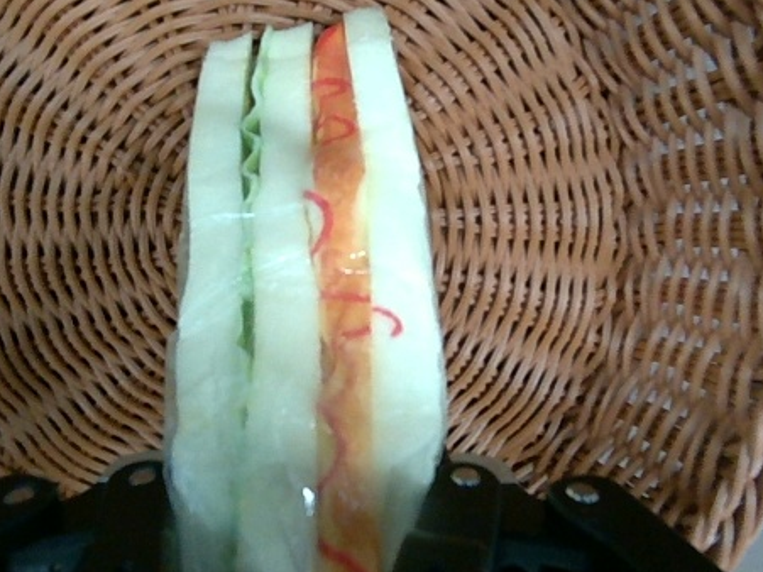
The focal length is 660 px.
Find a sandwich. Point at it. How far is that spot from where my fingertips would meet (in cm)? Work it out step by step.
Where the fingertips would meet: at (321, 425), depth ≈ 16.3 cm
Sandwich: at (307, 361), depth ≈ 11.3 cm
Forward = object depth - fingertip depth = 11.3 - 16.3 = -5.0 cm
Right of the fingertips ≈ 0.1 cm
Down from the fingertips ≈ -2.7 cm
Total distance = sqrt(forward^2 + right^2 + down^2) = sqrt((-5.0)^2 + 0.1^2 + (-2.7)^2) = 5.7 cm
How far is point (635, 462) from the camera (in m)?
0.184
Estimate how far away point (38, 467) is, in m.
0.202
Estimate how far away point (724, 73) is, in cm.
16.2
